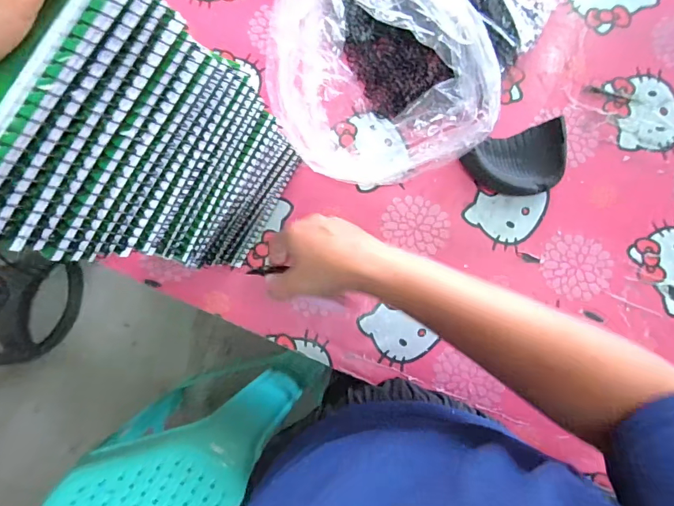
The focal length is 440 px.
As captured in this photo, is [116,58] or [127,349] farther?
[127,349]

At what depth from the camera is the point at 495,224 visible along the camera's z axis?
0.422m

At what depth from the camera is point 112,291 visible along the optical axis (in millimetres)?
1343

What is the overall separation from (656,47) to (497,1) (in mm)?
186

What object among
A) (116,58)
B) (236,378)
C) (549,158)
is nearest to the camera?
(116,58)

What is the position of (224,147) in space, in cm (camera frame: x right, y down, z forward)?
(-7.6, -7.3, 30.6)

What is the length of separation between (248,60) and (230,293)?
247 millimetres

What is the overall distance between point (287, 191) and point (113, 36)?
262 mm

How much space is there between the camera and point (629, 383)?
0.854ft

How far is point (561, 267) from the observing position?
16.08 inches

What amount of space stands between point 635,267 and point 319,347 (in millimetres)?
315

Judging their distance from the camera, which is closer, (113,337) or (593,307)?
(593,307)

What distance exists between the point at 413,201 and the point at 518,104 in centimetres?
14.8

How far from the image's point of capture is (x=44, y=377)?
52.61 inches

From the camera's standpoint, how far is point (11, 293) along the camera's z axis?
133.8 cm

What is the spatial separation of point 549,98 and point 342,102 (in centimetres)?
21.3

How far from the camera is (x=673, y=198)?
0.402 meters

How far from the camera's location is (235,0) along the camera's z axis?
0.480m

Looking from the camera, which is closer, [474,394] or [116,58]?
[116,58]

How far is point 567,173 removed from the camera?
414mm

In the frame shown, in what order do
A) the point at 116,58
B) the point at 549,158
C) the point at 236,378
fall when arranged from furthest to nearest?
the point at 236,378
the point at 549,158
the point at 116,58

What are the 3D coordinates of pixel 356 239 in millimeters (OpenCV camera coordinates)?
(16, -11, 337)

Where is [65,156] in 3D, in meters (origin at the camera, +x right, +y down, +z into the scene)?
(-0.119, -0.044, 0.204)
